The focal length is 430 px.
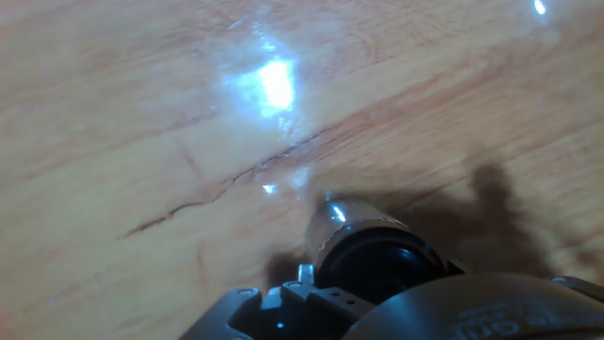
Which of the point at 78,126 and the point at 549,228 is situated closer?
the point at 78,126

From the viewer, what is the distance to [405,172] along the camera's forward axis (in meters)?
0.312

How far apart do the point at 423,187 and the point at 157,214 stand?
19.4 centimetres

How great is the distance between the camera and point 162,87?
11.79 inches

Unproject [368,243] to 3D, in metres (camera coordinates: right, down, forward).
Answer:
(0.027, 0.032, 0.193)

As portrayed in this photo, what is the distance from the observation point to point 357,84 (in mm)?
305

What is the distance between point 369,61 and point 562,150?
0.157 m

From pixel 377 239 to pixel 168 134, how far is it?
17.9 cm

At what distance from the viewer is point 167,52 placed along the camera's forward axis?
0.298 meters

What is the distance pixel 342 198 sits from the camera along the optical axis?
31.1 centimetres

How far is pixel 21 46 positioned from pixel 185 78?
0.372 ft

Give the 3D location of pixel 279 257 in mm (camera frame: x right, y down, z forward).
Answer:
(-21, 63, 312)

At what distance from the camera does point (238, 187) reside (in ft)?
1.007

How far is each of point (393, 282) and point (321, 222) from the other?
0.091m

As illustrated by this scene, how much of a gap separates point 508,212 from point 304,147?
6.25 inches

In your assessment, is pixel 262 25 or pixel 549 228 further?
pixel 549 228

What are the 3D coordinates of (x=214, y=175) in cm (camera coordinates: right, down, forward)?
(-6.7, 0.2, 30.6)

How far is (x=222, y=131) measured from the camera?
30.4 cm

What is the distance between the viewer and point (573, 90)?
31.2 centimetres

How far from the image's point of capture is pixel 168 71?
0.981 feet
